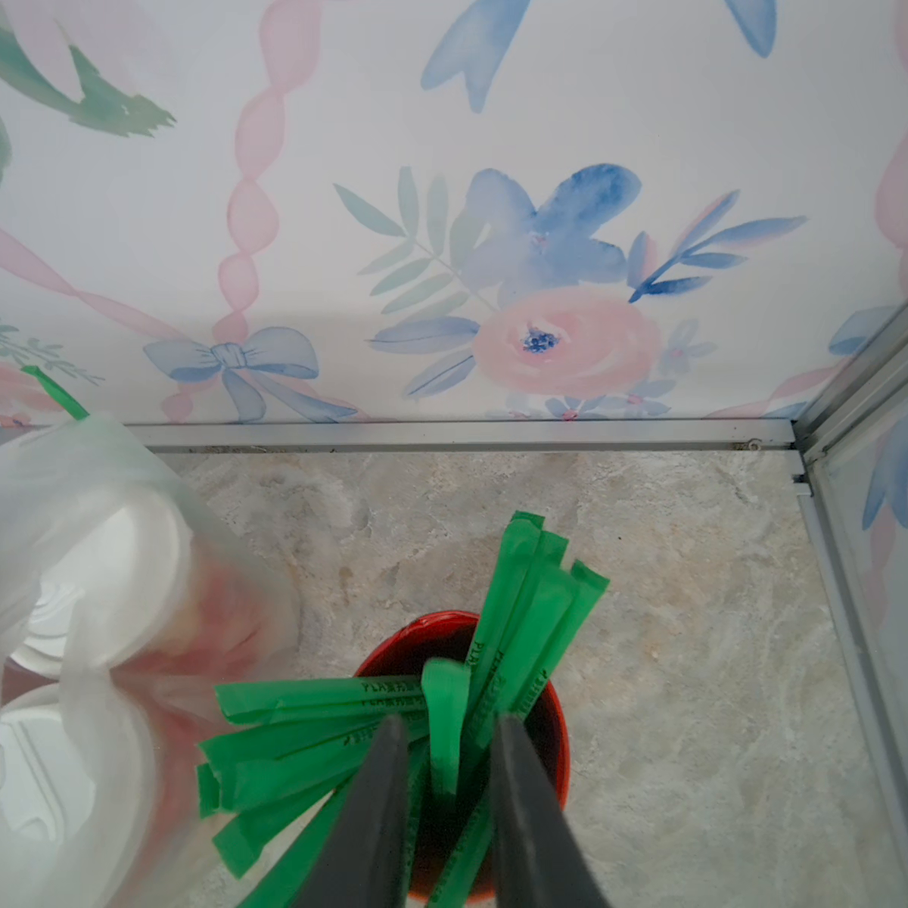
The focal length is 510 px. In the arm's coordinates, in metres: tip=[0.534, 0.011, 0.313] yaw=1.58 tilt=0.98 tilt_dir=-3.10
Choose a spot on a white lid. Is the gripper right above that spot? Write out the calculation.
White lid: pixel (121, 572)
Where the gripper would land: (485, 760)
Offset right in the picture ≈ -0.163 m
Offset up in the picture ≈ 0.068 m
Picture right, in the arm's axes = (cos(yaw), sin(yaw)) = (cos(1.58), sin(1.58)) = (-0.009, 1.000)
Picture up, in the arm's axes = (-sin(yaw), cos(yaw)) = (-1.000, -0.009)
Move = offset right × picture right + offset up × picture up = -0.163 × (-0.009, 1.000) + 0.068 × (-1.000, -0.009) = (-0.067, -0.164) m
Target = tip + move = (0.534, 0.011) + (-0.067, -0.164) = (0.467, -0.153) m
Distance to move = √((-0.067)² + (-0.164)²) = 0.177 m
Lined up (within 0.02 m)? 0.177 ≥ 0.02, so no
